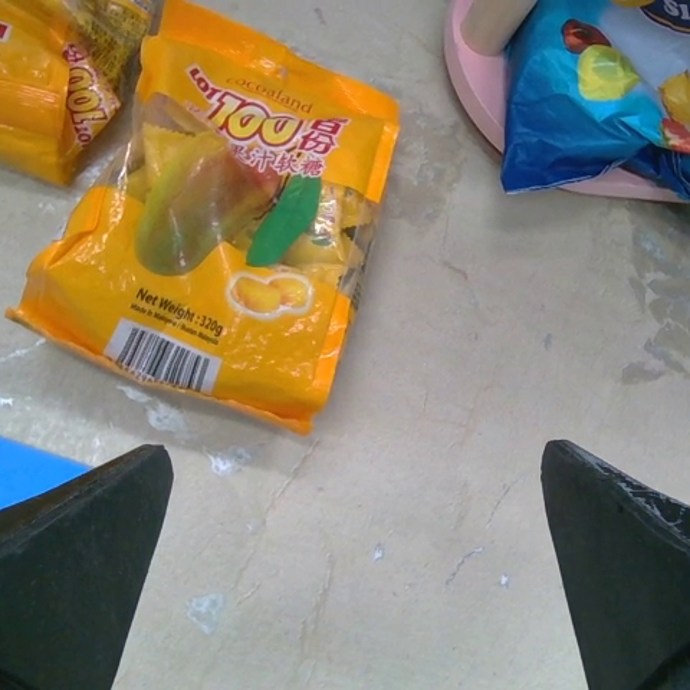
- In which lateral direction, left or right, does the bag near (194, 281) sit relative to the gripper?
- Left.
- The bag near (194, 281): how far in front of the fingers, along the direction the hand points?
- Roughly 0.108 m.
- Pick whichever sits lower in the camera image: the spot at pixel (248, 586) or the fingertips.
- The spot at pixel (248, 586).
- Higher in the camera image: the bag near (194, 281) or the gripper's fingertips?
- The bag near (194, 281).
